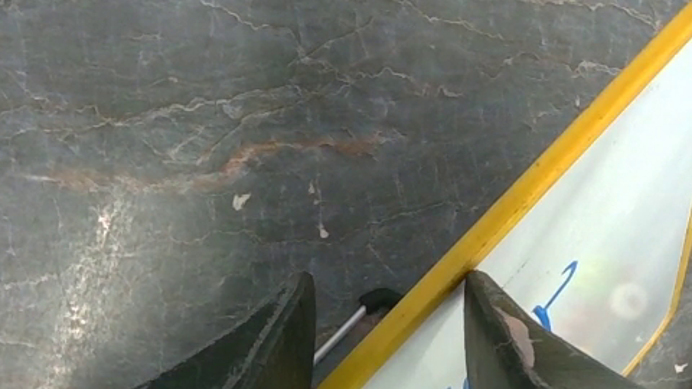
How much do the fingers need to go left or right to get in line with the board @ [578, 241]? 6.0 cm to the right
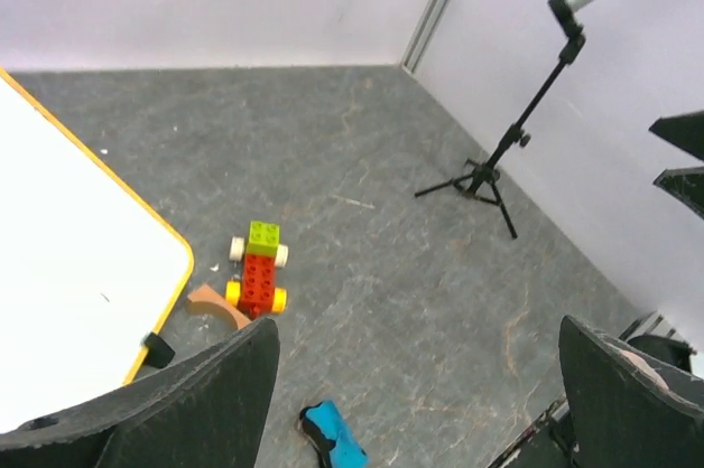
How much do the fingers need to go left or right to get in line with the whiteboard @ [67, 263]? 27.8 cm to the left
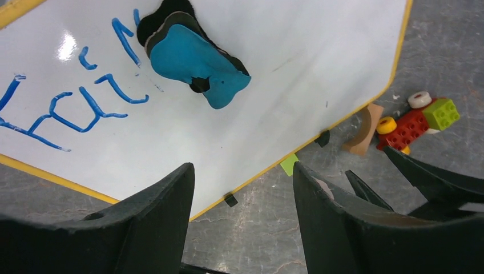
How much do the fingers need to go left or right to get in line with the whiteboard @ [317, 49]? 6.8 cm to the right
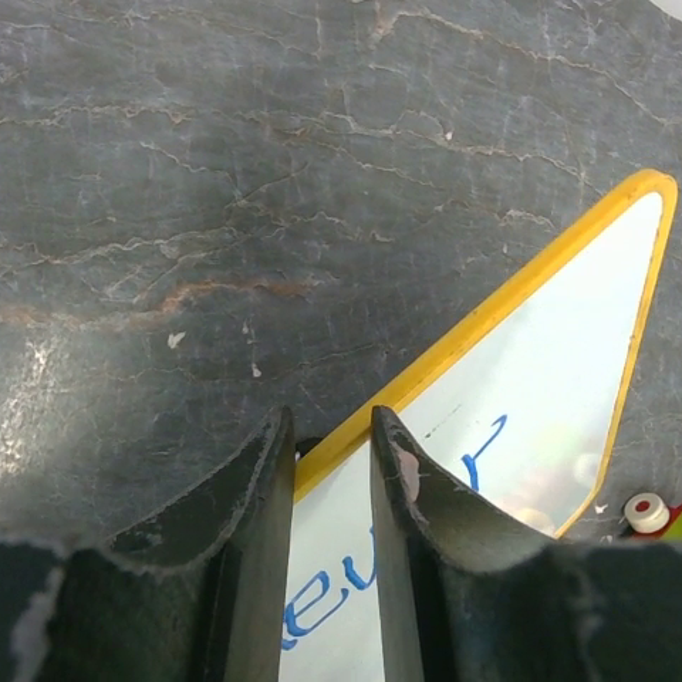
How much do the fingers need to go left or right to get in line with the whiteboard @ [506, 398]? 5.7 cm to the right
